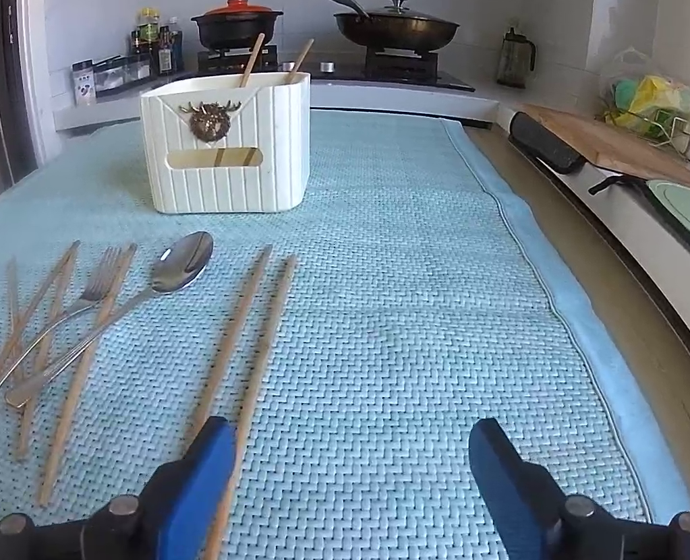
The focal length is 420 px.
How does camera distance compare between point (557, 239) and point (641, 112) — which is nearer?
point (557, 239)

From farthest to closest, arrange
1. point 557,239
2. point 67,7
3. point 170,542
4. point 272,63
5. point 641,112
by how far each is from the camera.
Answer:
point 272,63 → point 67,7 → point 641,112 → point 557,239 → point 170,542

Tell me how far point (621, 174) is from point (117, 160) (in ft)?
2.22

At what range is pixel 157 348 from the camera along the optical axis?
0.775 feet

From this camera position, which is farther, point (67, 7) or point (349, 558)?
point (67, 7)

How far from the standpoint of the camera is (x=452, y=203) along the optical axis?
1.380 ft

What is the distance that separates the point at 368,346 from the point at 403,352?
2.1 centimetres

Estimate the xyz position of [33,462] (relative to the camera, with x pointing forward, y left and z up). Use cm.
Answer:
(15.5, 16.4, -9.1)

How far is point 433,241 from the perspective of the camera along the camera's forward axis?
0.36 meters

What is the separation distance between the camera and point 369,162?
20.75 inches

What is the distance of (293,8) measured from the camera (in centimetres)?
111.6

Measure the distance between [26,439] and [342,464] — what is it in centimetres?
17.6

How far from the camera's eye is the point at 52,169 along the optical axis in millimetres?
559

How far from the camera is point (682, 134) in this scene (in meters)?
0.60

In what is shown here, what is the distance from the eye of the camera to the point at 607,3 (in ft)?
2.09

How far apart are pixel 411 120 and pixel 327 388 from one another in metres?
0.65

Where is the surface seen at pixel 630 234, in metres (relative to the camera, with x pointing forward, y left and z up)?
(0.325, -0.270, 0.048)

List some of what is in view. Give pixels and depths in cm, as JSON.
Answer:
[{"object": "cream ribbed utensil holder", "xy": [226, 151], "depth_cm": 35.8}]
